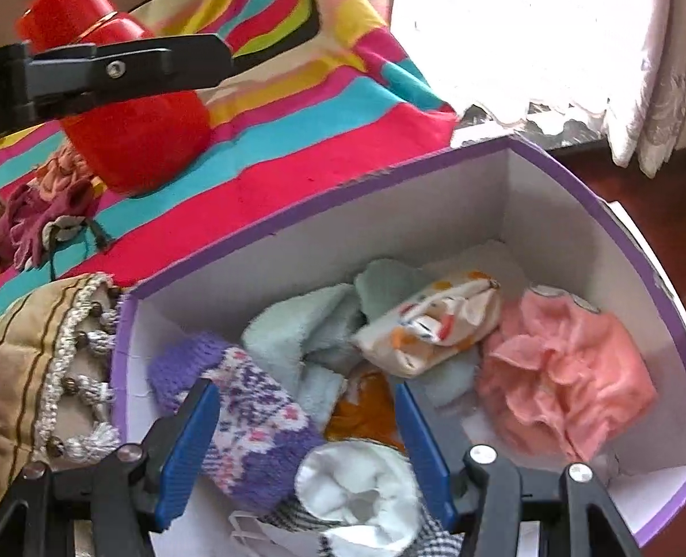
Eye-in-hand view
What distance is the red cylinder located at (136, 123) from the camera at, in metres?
0.246 m
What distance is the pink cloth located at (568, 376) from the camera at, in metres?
0.164 m
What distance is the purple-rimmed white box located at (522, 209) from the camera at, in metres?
0.242 m
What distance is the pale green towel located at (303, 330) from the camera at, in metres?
0.241 m
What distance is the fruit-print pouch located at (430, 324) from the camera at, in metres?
0.207 m
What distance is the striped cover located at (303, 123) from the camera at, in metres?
0.290 m
